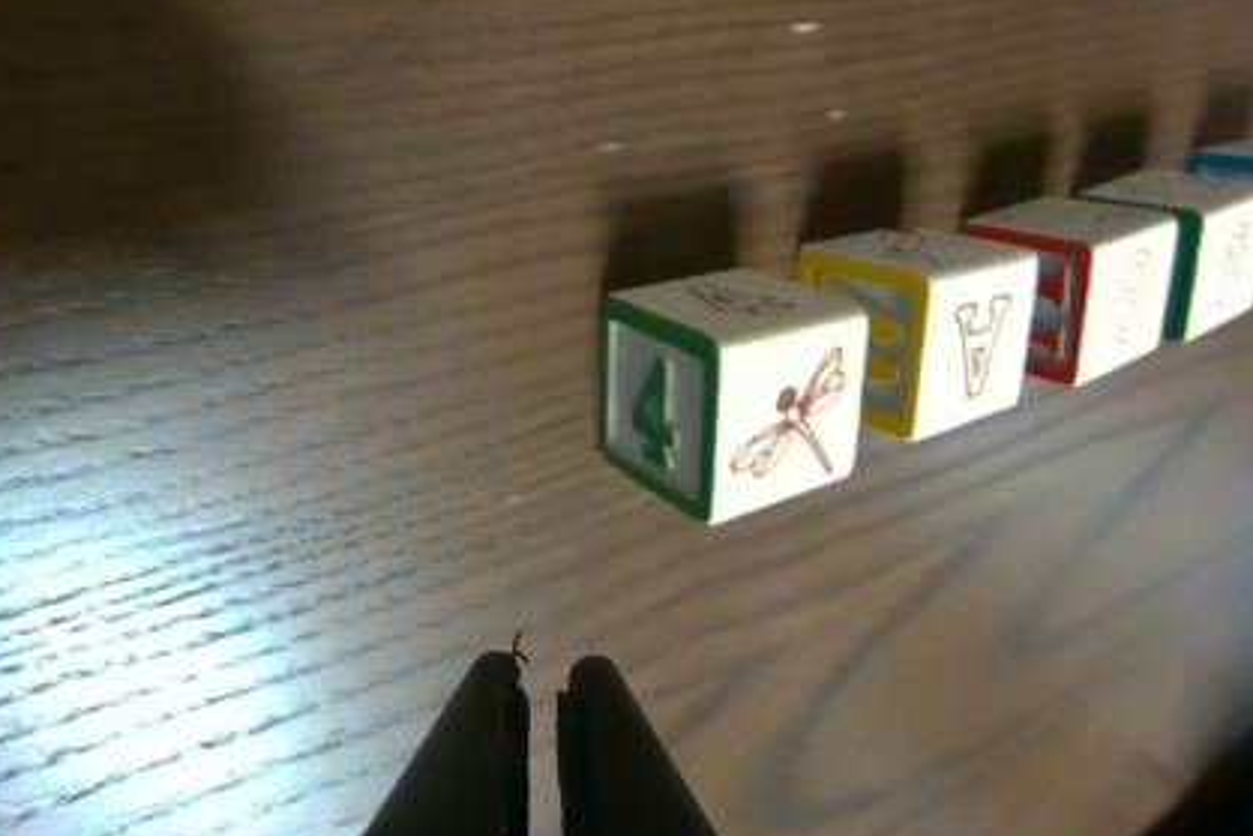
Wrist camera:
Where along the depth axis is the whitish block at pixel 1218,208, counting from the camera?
0.203 metres from the camera.
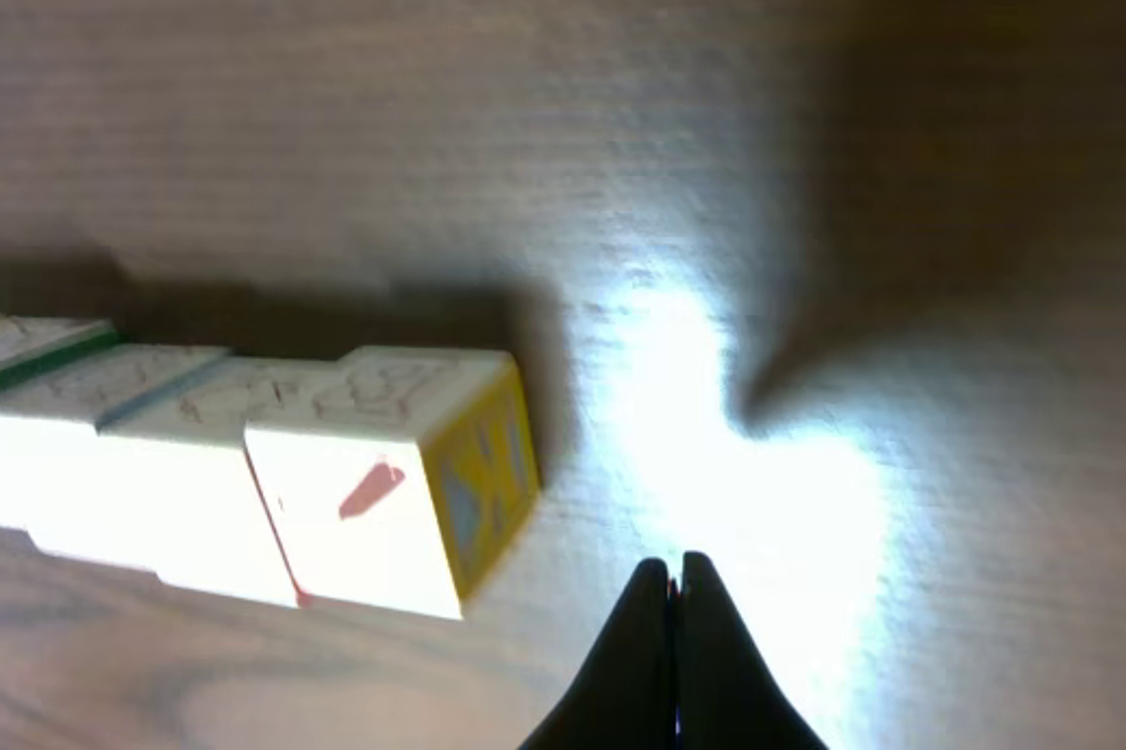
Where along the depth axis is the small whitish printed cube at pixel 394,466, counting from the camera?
0.097 metres from the camera.
